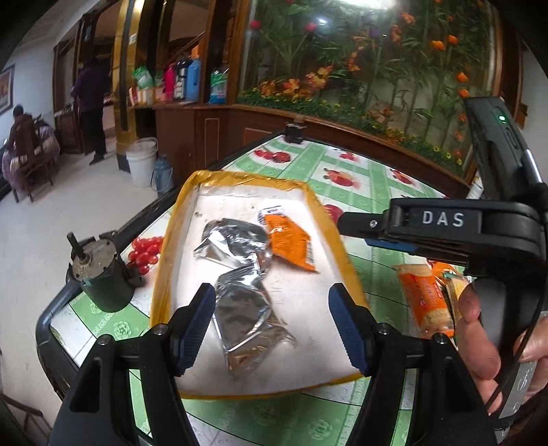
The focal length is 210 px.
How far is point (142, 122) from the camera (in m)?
1.542
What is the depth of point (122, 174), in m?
1.822
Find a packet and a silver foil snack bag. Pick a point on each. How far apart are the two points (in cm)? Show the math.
Packet: pixel (425, 297), depth ≈ 20.7 cm
Silver foil snack bag: pixel (235, 243), depth ≈ 23.2 cm
Difference across the image ≈ 24.7 cm
Depth difference = 23.2 - 20.7 = 2.5 cm
Total distance = sqrt(difference across the image^2 + depth difference^2) = sqrt(24.7^2 + 2.5^2) = 24.8 cm
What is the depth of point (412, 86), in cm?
88.5
